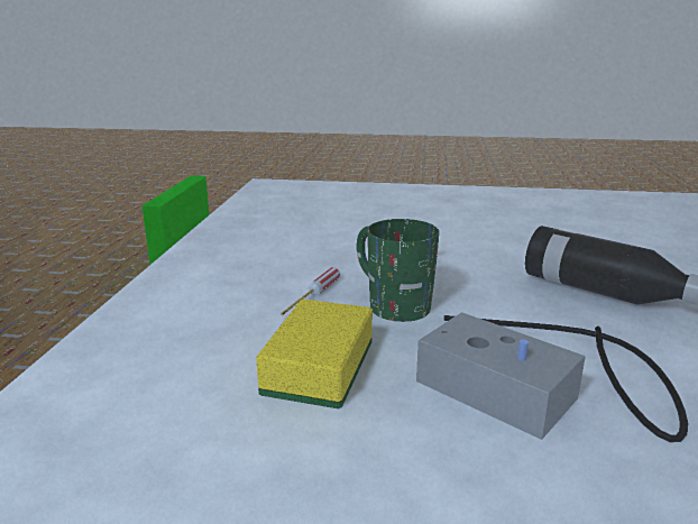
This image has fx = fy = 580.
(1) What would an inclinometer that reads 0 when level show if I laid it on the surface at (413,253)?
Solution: roughly 88 deg
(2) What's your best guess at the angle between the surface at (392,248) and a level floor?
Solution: roughly 89 deg
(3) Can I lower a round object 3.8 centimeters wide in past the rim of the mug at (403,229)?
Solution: yes
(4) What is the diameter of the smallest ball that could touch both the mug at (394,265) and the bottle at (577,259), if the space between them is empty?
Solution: roughly 12.9 centimeters
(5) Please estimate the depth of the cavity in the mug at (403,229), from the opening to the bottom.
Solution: roughly 8.3 centimeters
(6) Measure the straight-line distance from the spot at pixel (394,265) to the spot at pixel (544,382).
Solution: roughly 19.2 centimeters
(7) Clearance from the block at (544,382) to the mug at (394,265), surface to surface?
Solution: roughly 6.5 centimeters
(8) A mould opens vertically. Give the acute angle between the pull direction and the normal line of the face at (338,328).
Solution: roughly 0 deg
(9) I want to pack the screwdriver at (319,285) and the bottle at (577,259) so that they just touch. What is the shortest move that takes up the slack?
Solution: roughly 21.4 centimeters
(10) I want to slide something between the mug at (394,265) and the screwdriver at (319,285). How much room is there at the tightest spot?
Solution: roughly 3.3 centimeters
